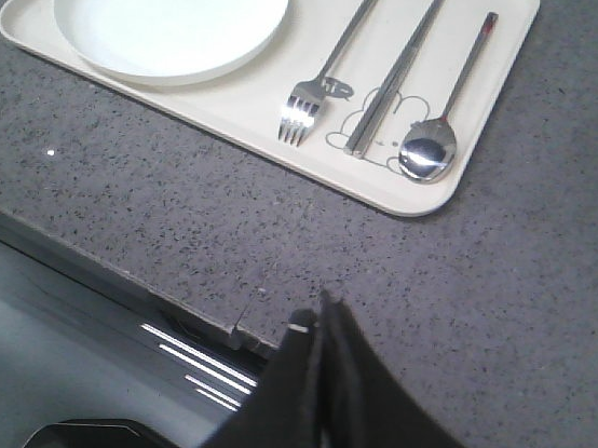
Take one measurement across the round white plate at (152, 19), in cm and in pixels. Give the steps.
Real size: about 17.1 cm
Edges: (56, 20), (280, 20)
Size in the image = 280 - 56 = 224 px
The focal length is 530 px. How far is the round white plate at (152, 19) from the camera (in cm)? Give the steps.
Depth = focal length * real size / size in the image = 530 * 17.1 / 224 = 40.5 cm
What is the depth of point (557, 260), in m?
0.33
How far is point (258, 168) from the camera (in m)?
0.36
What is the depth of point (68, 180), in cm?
35.6
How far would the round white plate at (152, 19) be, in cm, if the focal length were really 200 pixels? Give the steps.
Depth = focal length * real size / size in the image = 200 * 17.1 / 224 = 15.3 cm
